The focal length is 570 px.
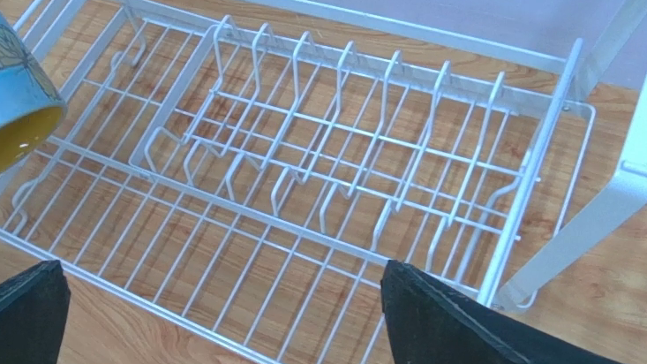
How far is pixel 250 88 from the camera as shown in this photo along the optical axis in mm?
548

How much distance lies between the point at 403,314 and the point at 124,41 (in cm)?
55.5

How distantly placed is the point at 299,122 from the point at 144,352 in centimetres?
24.1

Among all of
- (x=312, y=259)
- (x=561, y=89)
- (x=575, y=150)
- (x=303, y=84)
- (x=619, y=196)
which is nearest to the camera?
(x=619, y=196)

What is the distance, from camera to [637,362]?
0.423 m

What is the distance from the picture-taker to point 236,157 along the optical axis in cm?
49.9

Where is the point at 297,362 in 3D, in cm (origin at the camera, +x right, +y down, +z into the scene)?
(-2.1, 13.7, 42.9)

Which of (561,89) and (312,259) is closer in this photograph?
(561,89)

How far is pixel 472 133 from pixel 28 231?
405 millimetres

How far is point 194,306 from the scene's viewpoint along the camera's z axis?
1.493 ft

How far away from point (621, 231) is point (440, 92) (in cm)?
17.2

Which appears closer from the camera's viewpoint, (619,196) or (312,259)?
(619,196)

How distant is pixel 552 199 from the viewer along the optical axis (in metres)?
0.485

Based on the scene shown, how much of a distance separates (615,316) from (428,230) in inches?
5.53

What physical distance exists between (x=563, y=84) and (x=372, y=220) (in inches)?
6.64

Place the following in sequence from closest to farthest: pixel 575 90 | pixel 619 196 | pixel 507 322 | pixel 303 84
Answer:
pixel 507 322, pixel 619 196, pixel 575 90, pixel 303 84

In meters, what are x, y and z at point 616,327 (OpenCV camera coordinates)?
(0.204, 0.103, 0.435)

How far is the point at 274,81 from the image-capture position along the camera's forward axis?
54.8cm

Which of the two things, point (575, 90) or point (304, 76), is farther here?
point (304, 76)

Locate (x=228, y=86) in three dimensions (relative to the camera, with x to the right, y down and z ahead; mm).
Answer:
(-93, -93, 550)

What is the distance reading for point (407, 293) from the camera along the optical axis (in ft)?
0.435

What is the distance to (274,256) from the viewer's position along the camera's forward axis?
1.538ft

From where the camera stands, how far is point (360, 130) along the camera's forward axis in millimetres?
500
